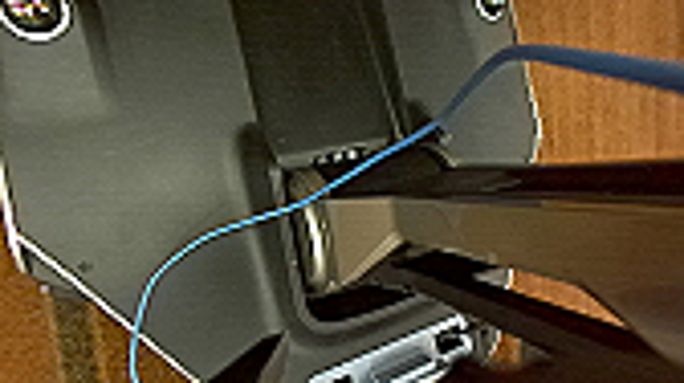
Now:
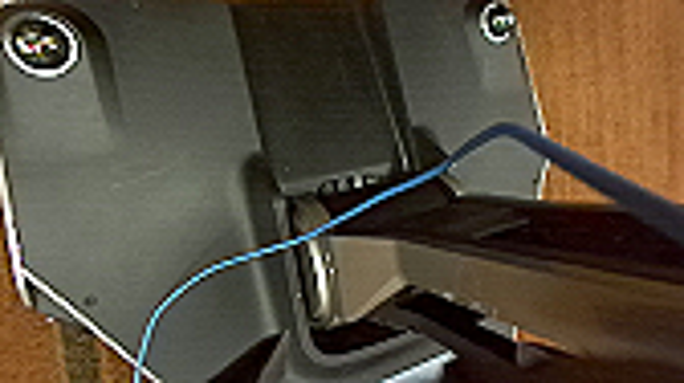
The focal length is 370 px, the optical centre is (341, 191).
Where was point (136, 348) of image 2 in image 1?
[132, 314]
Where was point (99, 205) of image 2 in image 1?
[94, 172]
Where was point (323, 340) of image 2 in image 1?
[319, 308]
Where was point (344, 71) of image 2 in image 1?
[339, 45]
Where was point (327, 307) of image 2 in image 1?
[323, 274]
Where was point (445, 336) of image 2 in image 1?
[442, 291]
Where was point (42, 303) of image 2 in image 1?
[37, 268]
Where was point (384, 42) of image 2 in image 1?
[379, 17]
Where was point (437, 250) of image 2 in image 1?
[433, 203]
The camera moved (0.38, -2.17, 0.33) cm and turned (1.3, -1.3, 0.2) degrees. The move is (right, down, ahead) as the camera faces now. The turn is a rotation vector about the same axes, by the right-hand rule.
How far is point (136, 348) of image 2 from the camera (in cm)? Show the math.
Match in image 1: (132, 314)
Lens distortion: small
Corrected for the turn = (132, 314) rotated by (-1.3, 1.3, -0.2) degrees = (142, 323)
Disparity in y = 323 - 348 = -25 px
Pixels from centre = 323 - 191 = 132 px
Depth = (focal length × move down - pixels from centre × move ahead) / disparity = (370 × (-2.17) - 132 × 0.33) / (-25) = (-802.9 - 43.56) / (-25) = -846.46 / (-25) = 33.9 cm
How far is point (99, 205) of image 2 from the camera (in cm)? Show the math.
Match in image 1: (94, 172)
Lens distortion: small
Corrected for the turn = (94, 172) rotated by (-1.3, 1.3, -0.2) degrees = (106, 181)
Disparity in y = 181 - 205 = -24 px
Pixels from centre = 181 - 191 = -10 px
Depth = (focal length × move down - pixels from centre × move ahead) / disparity = (370 × (-2.17) - (-10) × 0.33) / (-24) = (-802.9 - (-3.3)) / (-24) = -799.6 / (-24) = 33.3 cm
